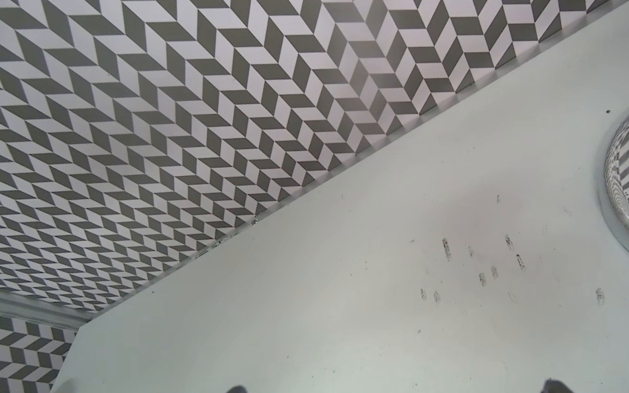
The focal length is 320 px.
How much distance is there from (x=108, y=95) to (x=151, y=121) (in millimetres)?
45

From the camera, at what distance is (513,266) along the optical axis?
227 millimetres

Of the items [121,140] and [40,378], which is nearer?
[121,140]

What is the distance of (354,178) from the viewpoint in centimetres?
40.1

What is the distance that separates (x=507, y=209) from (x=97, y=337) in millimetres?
705

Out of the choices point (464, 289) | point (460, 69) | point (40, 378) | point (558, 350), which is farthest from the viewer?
point (40, 378)

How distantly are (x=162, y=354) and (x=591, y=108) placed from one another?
56.3cm

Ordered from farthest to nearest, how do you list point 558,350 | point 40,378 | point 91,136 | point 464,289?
point 40,378
point 91,136
point 464,289
point 558,350

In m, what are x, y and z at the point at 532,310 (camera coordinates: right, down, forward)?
(0.155, 0.075, 0.204)

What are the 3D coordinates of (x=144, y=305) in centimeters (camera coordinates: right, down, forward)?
(-27.8, 17.2, 57.7)

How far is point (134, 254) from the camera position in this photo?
608mm

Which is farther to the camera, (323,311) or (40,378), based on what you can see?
(40,378)

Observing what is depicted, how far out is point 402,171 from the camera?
358mm

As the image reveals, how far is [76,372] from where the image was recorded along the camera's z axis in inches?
24.16

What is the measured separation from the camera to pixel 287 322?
0.35 meters

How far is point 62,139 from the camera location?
1.459 ft

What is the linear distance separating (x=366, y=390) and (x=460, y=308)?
0.10 metres

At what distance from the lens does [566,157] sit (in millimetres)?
241

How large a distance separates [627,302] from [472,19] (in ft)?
0.93

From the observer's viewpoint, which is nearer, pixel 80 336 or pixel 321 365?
pixel 321 365

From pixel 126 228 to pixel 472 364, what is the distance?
0.54 m

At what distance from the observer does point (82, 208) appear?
1.737 feet

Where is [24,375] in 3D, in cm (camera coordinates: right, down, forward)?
(-50.9, 30.0, 64.4)
